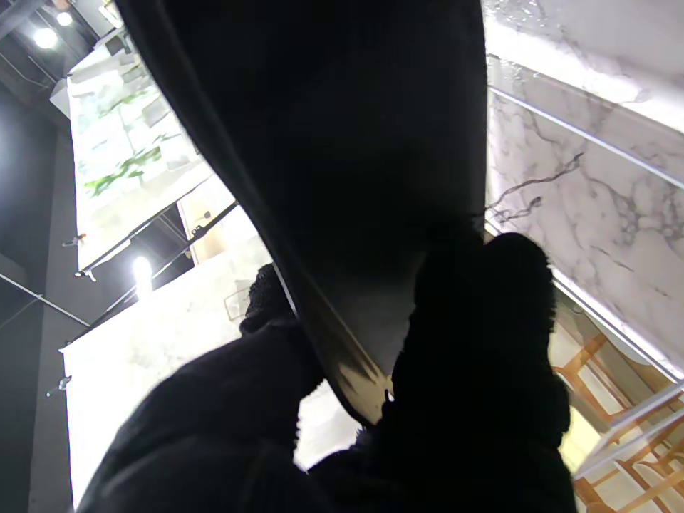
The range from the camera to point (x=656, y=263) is thirty-eight centimetres.
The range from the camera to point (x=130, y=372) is ninety-nine centimetres.
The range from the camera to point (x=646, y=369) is seventy-eight centimetres.
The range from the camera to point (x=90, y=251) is one hundred fifty-eight centimetres.
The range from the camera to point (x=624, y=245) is forty-one centimetres.
